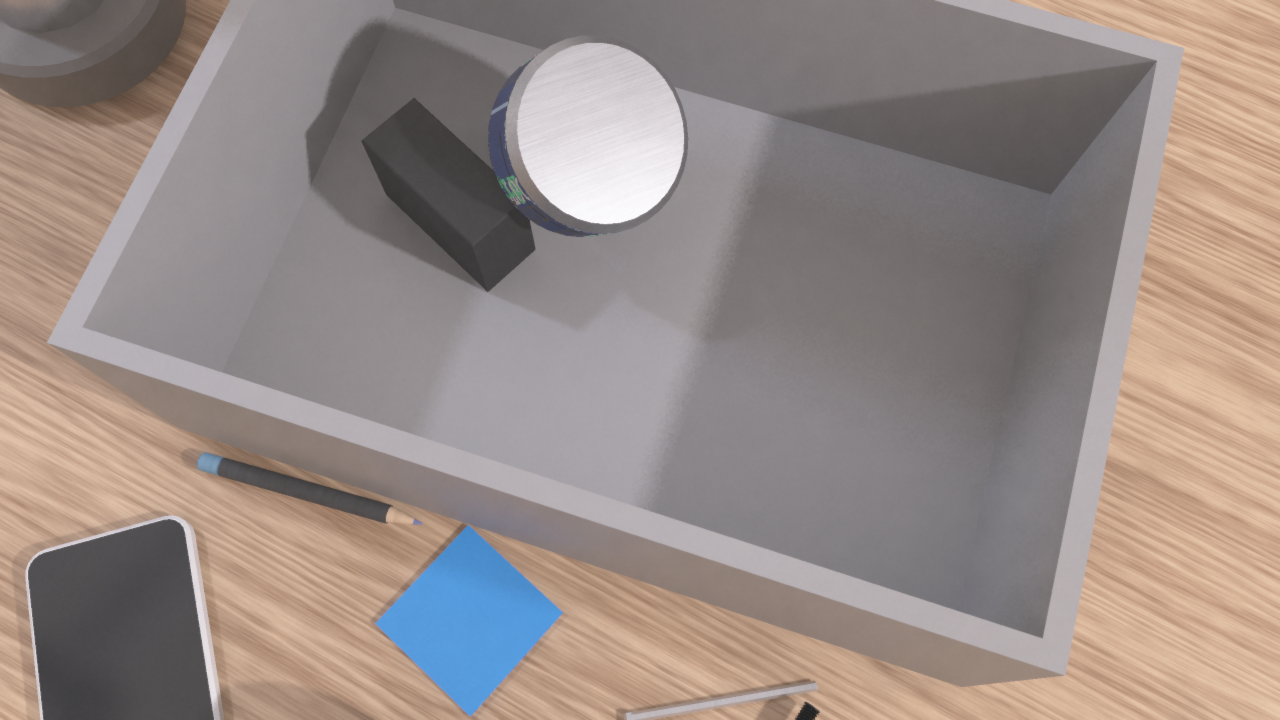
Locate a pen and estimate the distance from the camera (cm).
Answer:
(302, 489), 49.1 cm

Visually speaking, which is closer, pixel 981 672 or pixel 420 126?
pixel 981 672

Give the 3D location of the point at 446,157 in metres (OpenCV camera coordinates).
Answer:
(-0.089, -0.093, 0.491)

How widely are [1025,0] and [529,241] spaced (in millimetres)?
308

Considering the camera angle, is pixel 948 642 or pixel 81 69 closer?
pixel 948 642

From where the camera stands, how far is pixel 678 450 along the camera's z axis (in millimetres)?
504

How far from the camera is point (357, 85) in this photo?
56.5 cm

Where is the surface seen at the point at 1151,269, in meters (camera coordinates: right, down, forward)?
(0.257, -0.045, 0.539)

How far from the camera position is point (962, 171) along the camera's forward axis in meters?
0.55

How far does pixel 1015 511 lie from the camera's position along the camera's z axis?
44.0 centimetres

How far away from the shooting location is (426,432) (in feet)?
1.66

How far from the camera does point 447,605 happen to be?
481 millimetres

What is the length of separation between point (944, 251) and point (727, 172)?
0.382 feet

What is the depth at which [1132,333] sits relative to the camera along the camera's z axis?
0.53 m

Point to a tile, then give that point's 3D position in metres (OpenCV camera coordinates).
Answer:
(469, 619), at (-0.076, 0.116, 0.479)

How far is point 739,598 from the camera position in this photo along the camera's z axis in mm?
437

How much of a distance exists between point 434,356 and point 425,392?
1.8cm

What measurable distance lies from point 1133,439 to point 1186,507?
0.04 meters

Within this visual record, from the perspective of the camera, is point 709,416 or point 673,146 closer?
point 673,146
